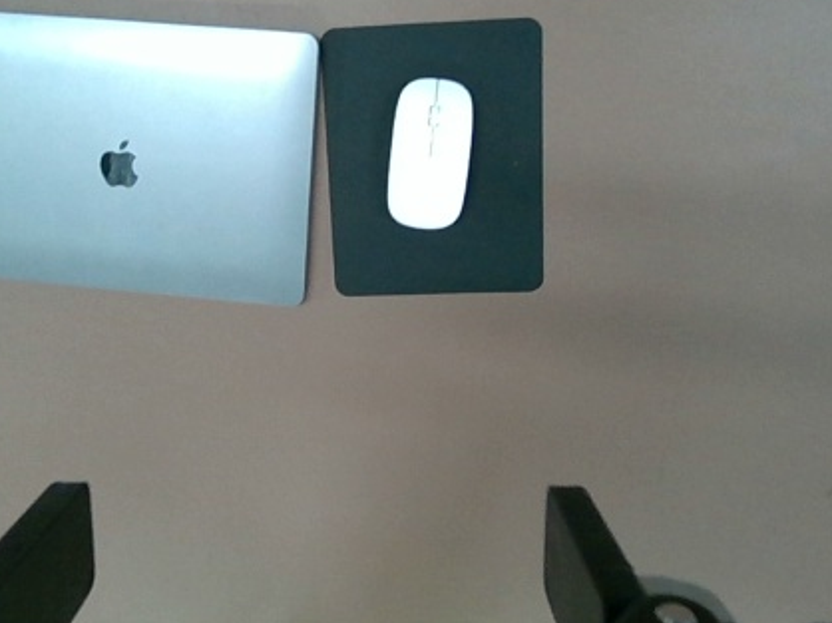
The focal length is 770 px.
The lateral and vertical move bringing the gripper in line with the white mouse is 2.2 in to the right and 3.4 in up.
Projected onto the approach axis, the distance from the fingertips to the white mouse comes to 16.4 in.
